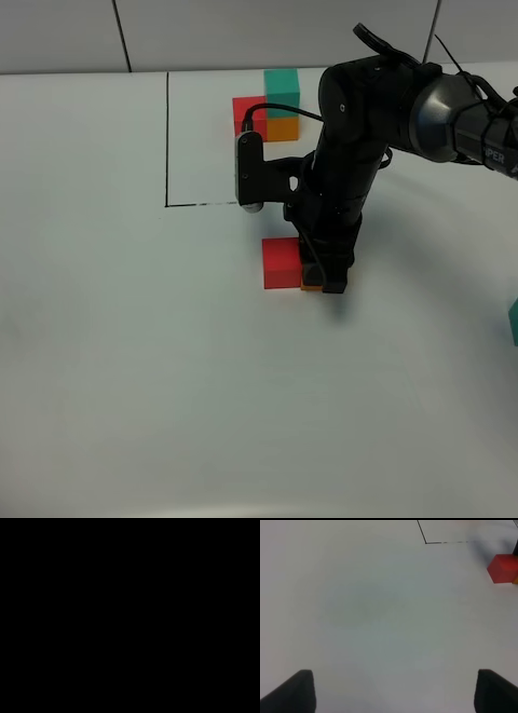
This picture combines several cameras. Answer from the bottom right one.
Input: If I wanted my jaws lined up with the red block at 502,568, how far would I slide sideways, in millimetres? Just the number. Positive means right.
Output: 223
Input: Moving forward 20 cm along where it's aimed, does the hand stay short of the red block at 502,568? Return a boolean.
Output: true
